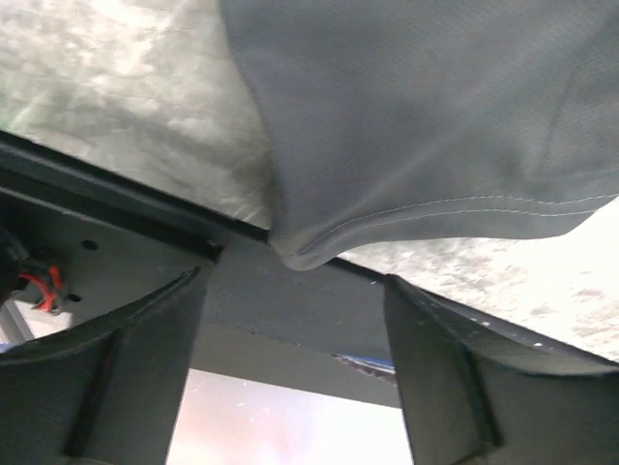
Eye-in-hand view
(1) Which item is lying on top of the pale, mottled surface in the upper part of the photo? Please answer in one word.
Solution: Fabric
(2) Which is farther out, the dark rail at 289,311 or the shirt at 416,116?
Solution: The dark rail
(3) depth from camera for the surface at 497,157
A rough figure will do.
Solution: Around 14 centimetres
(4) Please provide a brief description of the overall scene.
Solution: A grey piece of cloth with a stitched hem lies on a pale, mottled surface, and one of its corners reaches over a dark rail that runs diagonally across the view. Two dark gripper fingers extend in from the bottom edge, on either side of that corner. Something red that resembles wiring is visible at the left edge.
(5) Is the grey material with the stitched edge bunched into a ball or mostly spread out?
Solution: Mostly spread out
